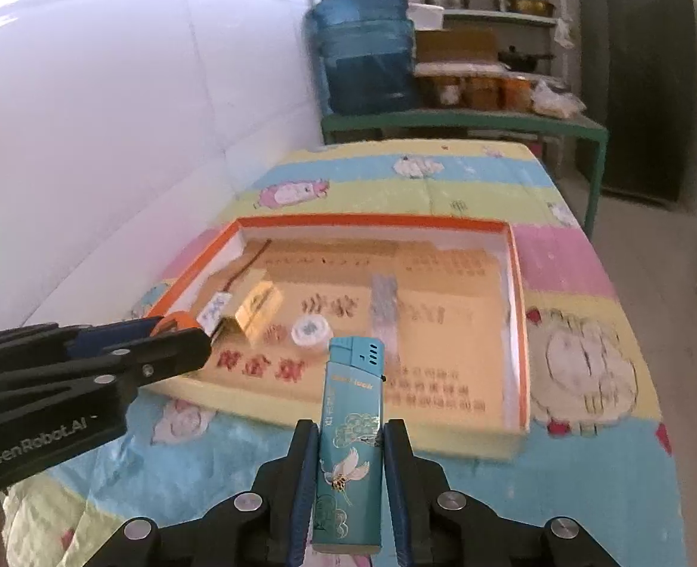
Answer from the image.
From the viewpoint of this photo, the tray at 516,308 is 0.248 m away.
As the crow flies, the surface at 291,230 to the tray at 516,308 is 0.256 m.
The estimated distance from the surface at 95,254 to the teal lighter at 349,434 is 0.363 m.
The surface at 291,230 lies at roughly 0.408 m from the camera.
